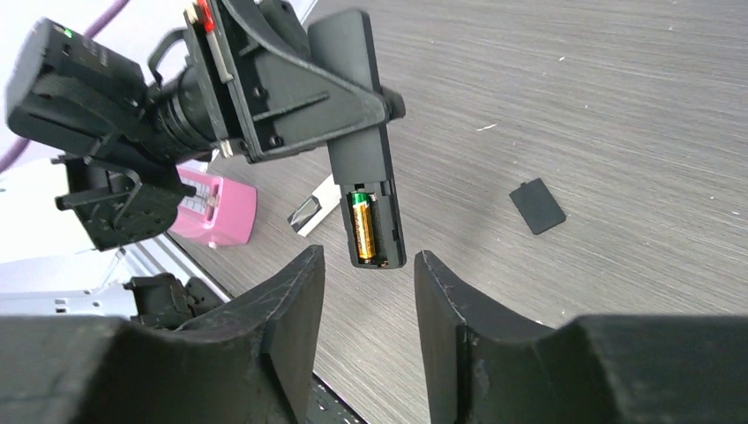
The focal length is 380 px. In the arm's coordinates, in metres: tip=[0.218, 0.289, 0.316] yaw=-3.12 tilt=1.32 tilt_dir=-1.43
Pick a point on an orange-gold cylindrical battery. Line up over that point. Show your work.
Orange-gold cylindrical battery: pixel (359, 198)
Where the gripper would land: (496, 333)
Error right in the picture ~ -0.034 m
Error up in the picture ~ 0.056 m
Picture right, in the arm's axes = (cos(yaw), sin(yaw)) = (cos(-3.12), sin(-3.12)) = (-1.000, -0.022)
Picture up, in the arm's axes = (-sin(yaw), cos(yaw)) = (0.022, -1.000)
Move = error right * picture right + error up * picture up = -0.034 * (-1.000, -0.022) + 0.056 * (0.022, -1.000) = (0.035, -0.055) m
New position = tip + move = (0.218, 0.289) + (0.035, -0.055) = (0.253, 0.234) m
Length of the move = sqrt(0.035**2 + (-0.055)**2) = 0.065 m
Lined up before the move (within 0.02 m)? 0.065 >= 0.02, so no
